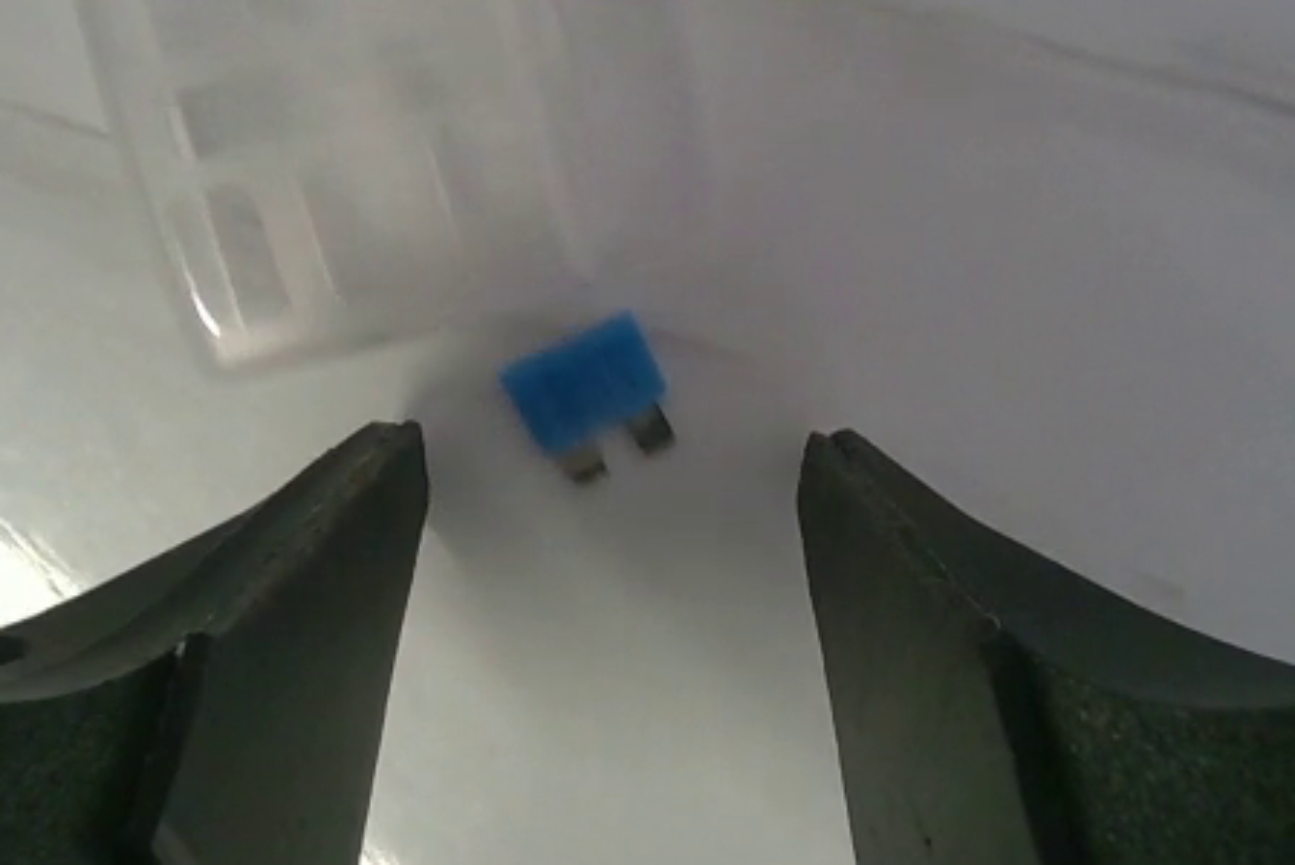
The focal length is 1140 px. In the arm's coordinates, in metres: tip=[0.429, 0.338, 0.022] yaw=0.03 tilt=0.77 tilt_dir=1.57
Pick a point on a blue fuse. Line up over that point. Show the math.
Blue fuse: pixel (588, 386)
Spot straight below the gripper: (589, 447)
Offset right in the image ≈ 0.000 m
Offset up in the image ≈ 0.008 m
Image right, in the arm's axes = (cos(yaw), sin(yaw)) = (cos(0.03), sin(0.03)) = (1.000, 0.030)
Image up, in the arm's axes = (-sin(yaw), cos(yaw)) = (-0.030, 1.000)
Move = offset right × image right + offset up × image up = 0.000 × (1.000, 0.030) + 0.008 × (-0.030, 1.000) = (0.000, 0.008) m
Goal = tip + move = (0.429, 0.338) + (0.000, 0.008) = (0.429, 0.346) m
Length of the move = √(0.000² + 0.008²) = 0.008 m
Already lined up (within 0.02 m)? 0.008 < 0.02, so yes
